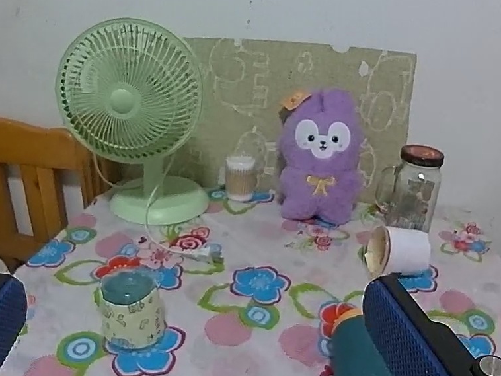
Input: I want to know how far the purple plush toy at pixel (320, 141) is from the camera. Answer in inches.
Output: 25.0 inches
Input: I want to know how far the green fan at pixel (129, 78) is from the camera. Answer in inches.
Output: 21.5 inches
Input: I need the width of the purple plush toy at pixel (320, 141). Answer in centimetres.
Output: 12.5 centimetres
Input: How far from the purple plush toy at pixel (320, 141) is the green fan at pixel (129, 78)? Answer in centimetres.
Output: 31.5 centimetres
